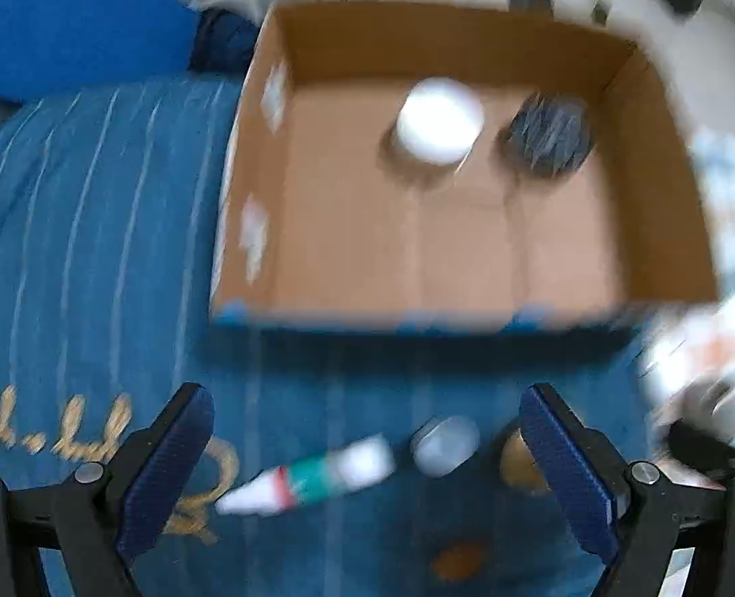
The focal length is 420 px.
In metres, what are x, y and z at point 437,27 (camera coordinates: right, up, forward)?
(0.061, 0.231, 0.297)

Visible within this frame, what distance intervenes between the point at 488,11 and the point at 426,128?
0.402 feet

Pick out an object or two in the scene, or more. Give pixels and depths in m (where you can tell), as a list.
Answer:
- white-lidded jar (439, 120): 0.301 m
- blue mat (66, 14): 0.383 m
- small grey-lidded jar (445, 443)
- blue cloth (80, 251): 0.330 m
- open cardboard box (664, 190): 0.257 m

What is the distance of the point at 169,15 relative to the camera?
0.578m

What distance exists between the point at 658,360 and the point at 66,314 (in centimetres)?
56.9

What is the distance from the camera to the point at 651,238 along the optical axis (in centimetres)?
28.0

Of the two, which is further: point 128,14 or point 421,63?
point 128,14

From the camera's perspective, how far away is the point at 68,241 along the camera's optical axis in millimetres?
329

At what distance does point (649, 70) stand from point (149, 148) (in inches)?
18.53

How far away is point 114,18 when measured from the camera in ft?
1.546

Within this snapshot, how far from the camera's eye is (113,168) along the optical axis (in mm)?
345

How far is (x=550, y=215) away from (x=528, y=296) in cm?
7.8

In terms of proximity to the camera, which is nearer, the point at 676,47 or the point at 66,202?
the point at 66,202

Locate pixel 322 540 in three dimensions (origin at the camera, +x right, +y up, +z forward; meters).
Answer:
(-0.036, -0.201, 0.299)

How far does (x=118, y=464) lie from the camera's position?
0.072 metres

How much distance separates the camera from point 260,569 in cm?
29.3

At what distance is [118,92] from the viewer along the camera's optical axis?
357 millimetres
